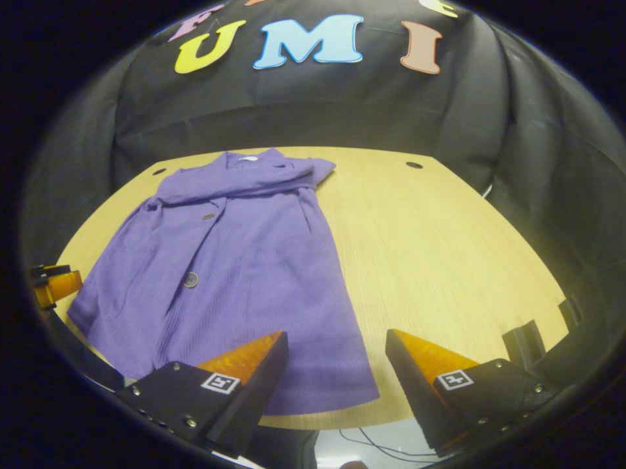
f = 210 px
point-to-point distance the table @ <454, 260>–the garment @ <231, 273> (mm): 294
range to the table @ <454, 260> (mm): 245
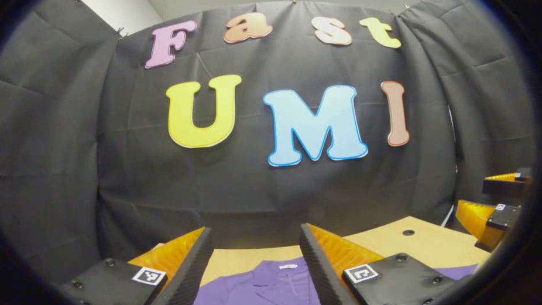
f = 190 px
point-to-point distance the surface at <399, 98>–the black cloth wall @ <256, 174> (mm): 734
range to the surface at <167, 185> (mm): 689
